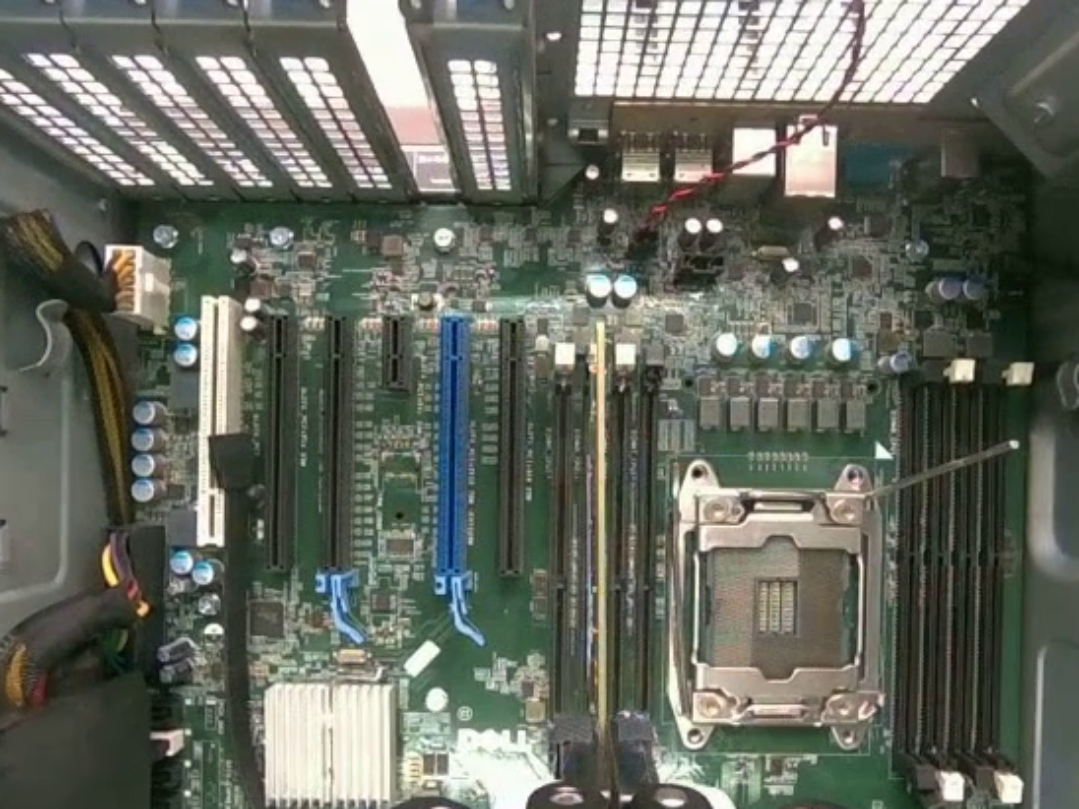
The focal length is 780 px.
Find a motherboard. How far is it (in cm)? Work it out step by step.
Position in the image: (581, 451)
Edges: (162, 521), (1023, 513)
Size in the image = √((1023 − 162)² + (521 − 513)²) = 861 px
Actual size ≈ 31.1 cm
Depth = focal length × actual size ÷ size in the image = 780 × 31.1 ÷ 861 = 28.2 cm
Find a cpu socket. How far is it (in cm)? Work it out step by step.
Position in the image: (774, 601)
Edges: (775, 491), (775, 725)
Size in the image = 725 − 491 = 234 px
Actual size ≈ 8.3 cm
Depth = focal length × actual size ÷ size in the image = 780 × 8.3 ÷ 234 = 27.7 cm
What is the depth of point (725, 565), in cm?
27.7
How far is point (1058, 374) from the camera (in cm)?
26.5
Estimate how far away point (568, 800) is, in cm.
10.8
